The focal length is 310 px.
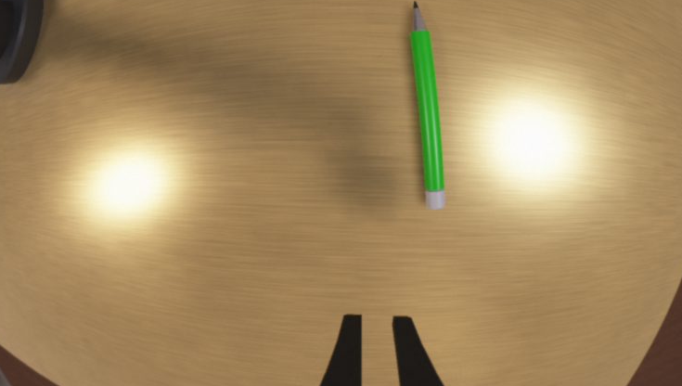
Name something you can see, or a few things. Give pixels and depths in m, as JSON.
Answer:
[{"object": "pen", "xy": [428, 110], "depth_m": 0.132}]

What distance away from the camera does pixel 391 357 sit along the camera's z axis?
182 mm

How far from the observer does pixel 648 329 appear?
172 millimetres

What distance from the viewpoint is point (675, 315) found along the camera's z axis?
3.062ft

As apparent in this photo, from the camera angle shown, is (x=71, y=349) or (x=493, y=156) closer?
(x=493, y=156)

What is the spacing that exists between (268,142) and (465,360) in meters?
0.187

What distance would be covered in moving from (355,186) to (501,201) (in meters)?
0.078

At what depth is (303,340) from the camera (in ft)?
0.594

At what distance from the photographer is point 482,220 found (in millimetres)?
153

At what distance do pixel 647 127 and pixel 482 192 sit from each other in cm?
13.5

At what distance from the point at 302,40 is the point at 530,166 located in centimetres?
13.3

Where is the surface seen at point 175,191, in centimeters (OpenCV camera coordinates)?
(-9.4, -0.1, 16.0)

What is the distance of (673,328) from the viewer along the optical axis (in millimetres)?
957

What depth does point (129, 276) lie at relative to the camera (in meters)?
0.180

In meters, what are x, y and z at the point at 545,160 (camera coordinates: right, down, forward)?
(0.110, -0.018, 0.143)

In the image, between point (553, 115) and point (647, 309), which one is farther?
point (647, 309)

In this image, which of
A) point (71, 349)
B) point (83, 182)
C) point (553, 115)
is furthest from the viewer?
point (71, 349)

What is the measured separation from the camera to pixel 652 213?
0.144 meters
